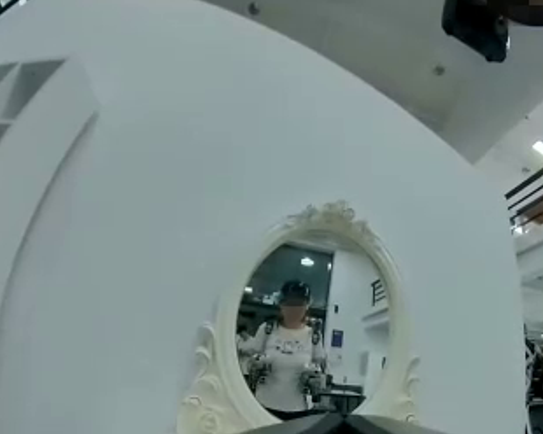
Of the surface at (412, 352) and the surface at (153, 181), which one is farther from the camera? Answer: The surface at (153, 181)
For the surface at (387, 60) and the surface at (267, 382), whose distance to the camera is larger? Answer: The surface at (387, 60)
I need to know which of the surface at (130, 382) and the surface at (379, 305) is farther from the camera. Answer: The surface at (379, 305)
Work out how far the surface at (207, 305) is from the camera's viewpoint. A rough figure will do. Don't use digits. Answer: Sixty-nine centimetres
Using depth, how far is the surface at (267, 382) from the surface at (412, 352)? A rough figure will do. Don't use digits. Answer: Forty-three centimetres
Can you estimate how far the surface at (130, 382) is from the surface at (387, 60)? A rough figure will do. Don't use digits. Answer: Five hundred twenty-seven centimetres
Please estimate how far the surface at (153, 181) lies from the surface at (379, 305). A rough figure will do. Don't use digits. Answer: Eighty-one centimetres
